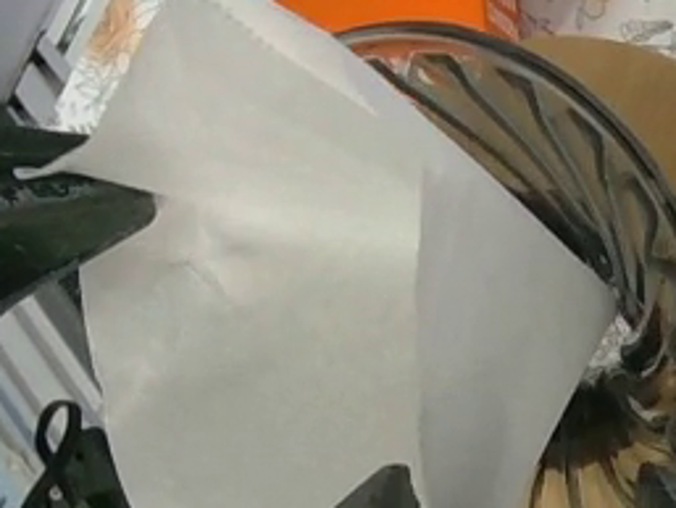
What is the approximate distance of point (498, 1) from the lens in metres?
0.34

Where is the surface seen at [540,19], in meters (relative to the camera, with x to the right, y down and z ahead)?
(0.073, -0.084, 0.372)

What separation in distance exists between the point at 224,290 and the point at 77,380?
385mm

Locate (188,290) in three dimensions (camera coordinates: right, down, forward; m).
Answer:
(-0.025, 0.007, 0.186)

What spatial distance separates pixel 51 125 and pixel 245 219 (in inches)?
15.60

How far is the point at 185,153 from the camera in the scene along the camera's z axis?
0.18m

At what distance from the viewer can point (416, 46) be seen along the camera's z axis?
165 millimetres

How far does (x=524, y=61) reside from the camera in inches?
5.98

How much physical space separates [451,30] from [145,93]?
0.05m

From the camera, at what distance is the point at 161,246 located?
187mm

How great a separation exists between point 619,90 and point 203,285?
8.7 centimetres

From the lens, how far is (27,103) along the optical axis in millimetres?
593

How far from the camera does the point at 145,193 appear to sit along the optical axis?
7.15 inches

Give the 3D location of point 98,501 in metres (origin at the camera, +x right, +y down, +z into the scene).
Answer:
(-0.117, 0.123, 0.531)

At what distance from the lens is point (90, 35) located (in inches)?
21.15

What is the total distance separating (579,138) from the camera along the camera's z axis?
152mm
